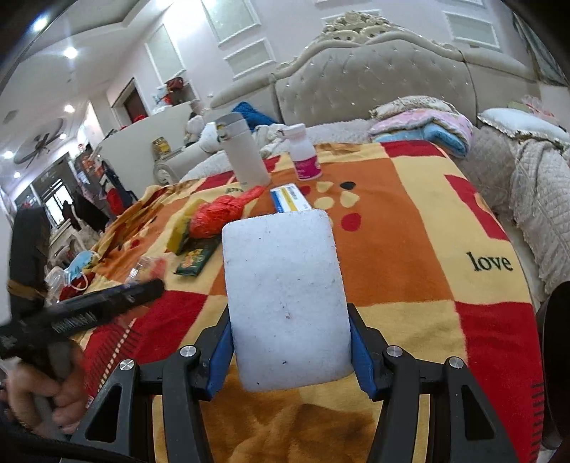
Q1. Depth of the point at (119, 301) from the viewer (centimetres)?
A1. 12.5 centimeters

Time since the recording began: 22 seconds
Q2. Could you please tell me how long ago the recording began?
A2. The recording began 22 seconds ago.

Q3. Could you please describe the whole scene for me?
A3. A black gripper is in front of a bed with a red, orange and yellow patchwork cover, with a white, rounded-edged object between its fingers. Several small items, including a crumpled red packet and a white bottle, lie on the bed, and folded bedding sits near a tufted headboard. Another black gripper and part of a hand are visible on the left.

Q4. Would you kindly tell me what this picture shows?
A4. It shows a black gripper with a white object between its fingers over a colourful patchwork-covered bed with various small items on it.

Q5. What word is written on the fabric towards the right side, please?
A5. The word "love"

